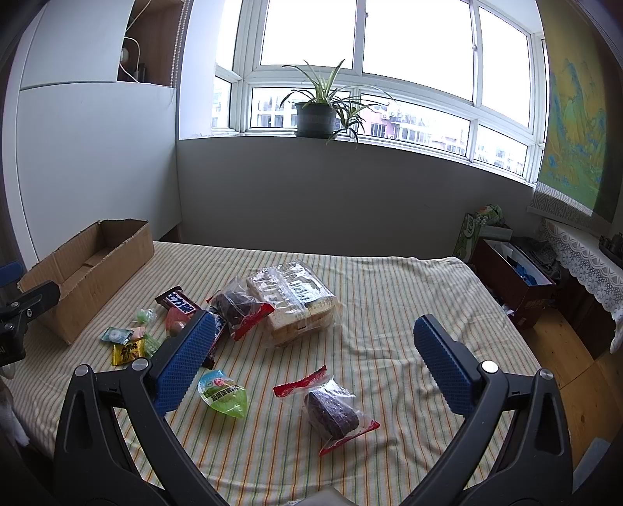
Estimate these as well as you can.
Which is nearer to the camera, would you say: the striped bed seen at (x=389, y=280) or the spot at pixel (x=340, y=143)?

the striped bed seen at (x=389, y=280)

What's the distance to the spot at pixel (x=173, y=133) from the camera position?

679 millimeters

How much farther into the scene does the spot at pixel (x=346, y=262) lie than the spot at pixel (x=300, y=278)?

114 millimeters

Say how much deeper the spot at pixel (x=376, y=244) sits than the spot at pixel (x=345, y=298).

540 millimeters

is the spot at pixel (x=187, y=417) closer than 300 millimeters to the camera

yes

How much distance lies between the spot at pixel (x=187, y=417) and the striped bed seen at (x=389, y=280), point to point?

331 millimeters

